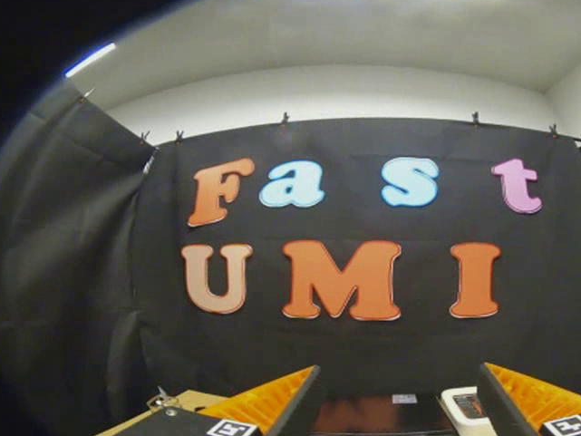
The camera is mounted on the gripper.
Is distance camera to the spot at 449,111 smaller than 3000 mm? -> yes
Distance from camera to the spot at 162,279 minus distance to the spot at 346,294: what is it, in mm? -> approximately 266 mm
Quick one: depth of the spot at 445,52, in mm? -> approximately 1617 mm
what is distance of the spot at 558,180 to the camera
I need it in mm. -> approximately 797 mm
Estimate the distance that separates the spot at 449,111 and the spot at 567,339. I need it in mm. -> approximately 1647 mm
Camera-to-spot at 567,339 range, in mm? -> approximately 587 mm
The spot at 467,106 is less than 830 mm from camera, true? -> no
what is distance between the spot at 346,294 and the spot at 558,180
I need it in mm. -> approximately 968 mm
